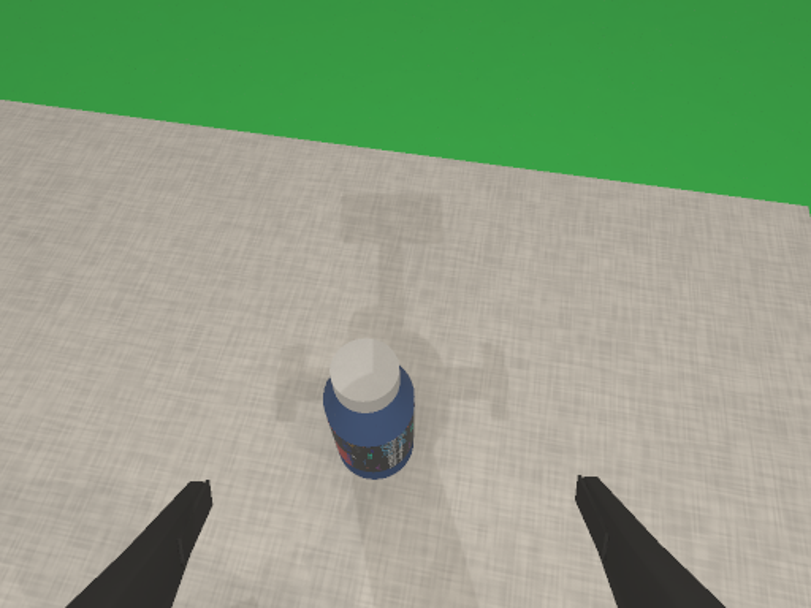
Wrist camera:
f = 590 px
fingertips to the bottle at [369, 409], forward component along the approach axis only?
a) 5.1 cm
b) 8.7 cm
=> b) 8.7 cm
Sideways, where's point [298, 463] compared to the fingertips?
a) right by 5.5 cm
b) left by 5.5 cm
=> b) left by 5.5 cm
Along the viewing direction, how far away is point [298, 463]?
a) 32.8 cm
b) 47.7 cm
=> a) 32.8 cm
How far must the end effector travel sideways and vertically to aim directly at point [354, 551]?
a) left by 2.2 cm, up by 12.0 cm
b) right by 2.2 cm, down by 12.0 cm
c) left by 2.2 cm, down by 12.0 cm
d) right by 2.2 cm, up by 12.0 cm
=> c) left by 2.2 cm, down by 12.0 cm
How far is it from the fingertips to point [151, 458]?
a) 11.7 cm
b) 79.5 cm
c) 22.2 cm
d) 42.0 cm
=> c) 22.2 cm
